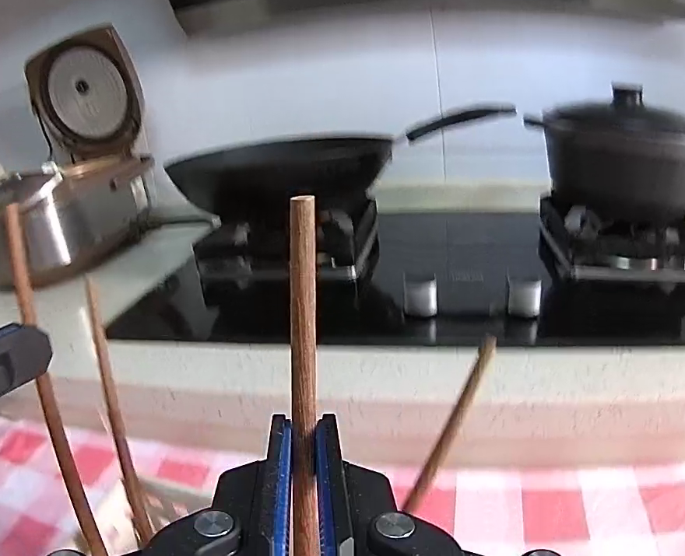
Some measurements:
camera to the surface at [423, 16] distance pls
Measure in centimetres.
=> 76.0
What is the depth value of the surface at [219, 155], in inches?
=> 28.0
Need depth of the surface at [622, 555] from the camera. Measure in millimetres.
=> 275
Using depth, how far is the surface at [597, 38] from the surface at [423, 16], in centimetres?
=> 32.5
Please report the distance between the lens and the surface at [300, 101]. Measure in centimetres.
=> 86.1
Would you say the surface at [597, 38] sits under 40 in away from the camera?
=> Yes
